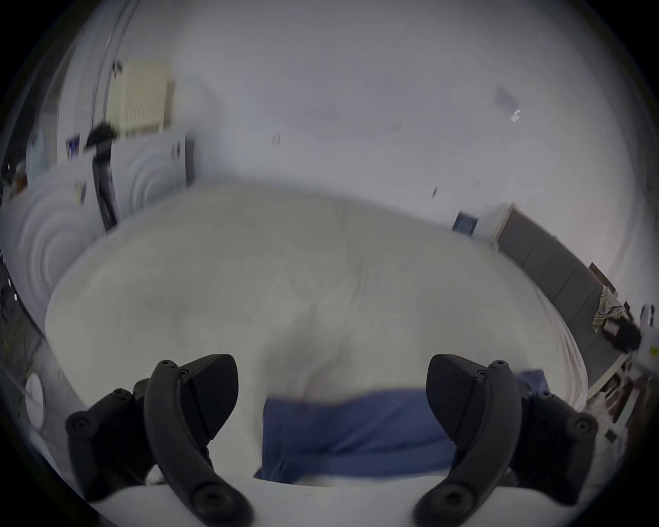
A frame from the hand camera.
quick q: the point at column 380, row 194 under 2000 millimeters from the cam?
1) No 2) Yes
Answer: 2)
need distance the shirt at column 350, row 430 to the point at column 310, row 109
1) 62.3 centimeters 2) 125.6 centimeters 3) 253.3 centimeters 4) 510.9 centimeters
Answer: 2)
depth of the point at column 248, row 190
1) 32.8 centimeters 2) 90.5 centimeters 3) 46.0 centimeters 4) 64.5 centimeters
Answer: 2)
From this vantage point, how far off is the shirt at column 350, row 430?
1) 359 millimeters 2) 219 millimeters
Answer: 2)
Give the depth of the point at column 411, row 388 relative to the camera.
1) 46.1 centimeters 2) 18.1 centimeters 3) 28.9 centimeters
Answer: 3)
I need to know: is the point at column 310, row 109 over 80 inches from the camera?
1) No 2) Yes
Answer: 1)
